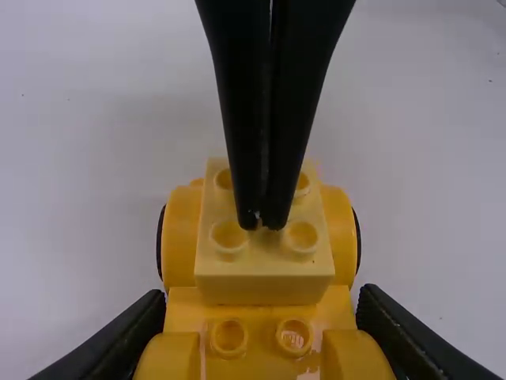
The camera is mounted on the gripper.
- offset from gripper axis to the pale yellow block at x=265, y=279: Right by 0.0 inches, then up by 0.9 inches.
